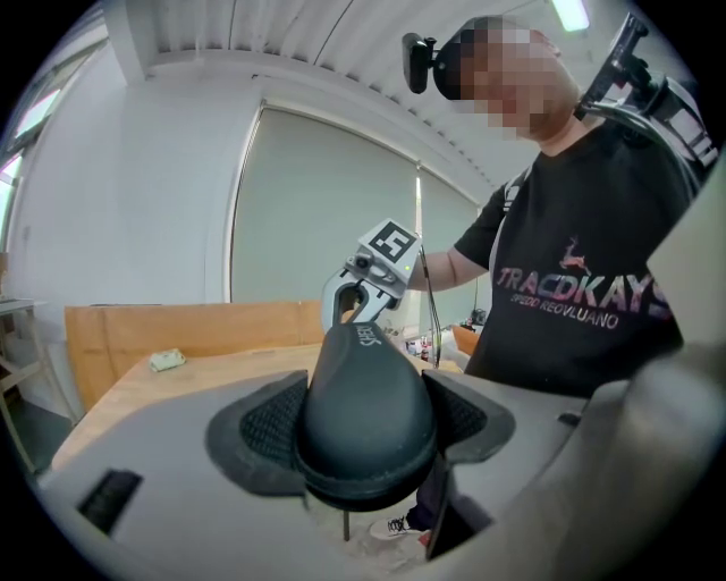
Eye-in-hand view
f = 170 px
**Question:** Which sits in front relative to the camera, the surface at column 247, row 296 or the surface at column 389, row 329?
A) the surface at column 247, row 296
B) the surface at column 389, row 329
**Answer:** A) the surface at column 247, row 296

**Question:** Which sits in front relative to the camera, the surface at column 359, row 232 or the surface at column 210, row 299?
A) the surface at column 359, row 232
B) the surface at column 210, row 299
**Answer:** B) the surface at column 210, row 299

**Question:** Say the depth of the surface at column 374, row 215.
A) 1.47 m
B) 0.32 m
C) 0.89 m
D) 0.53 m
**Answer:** A) 1.47 m

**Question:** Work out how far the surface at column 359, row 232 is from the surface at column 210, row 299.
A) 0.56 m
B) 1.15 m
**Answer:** B) 1.15 m

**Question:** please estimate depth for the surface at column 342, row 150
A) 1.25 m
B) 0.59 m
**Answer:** A) 1.25 m

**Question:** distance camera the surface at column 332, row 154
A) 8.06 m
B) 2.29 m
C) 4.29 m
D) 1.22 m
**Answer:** D) 1.22 m

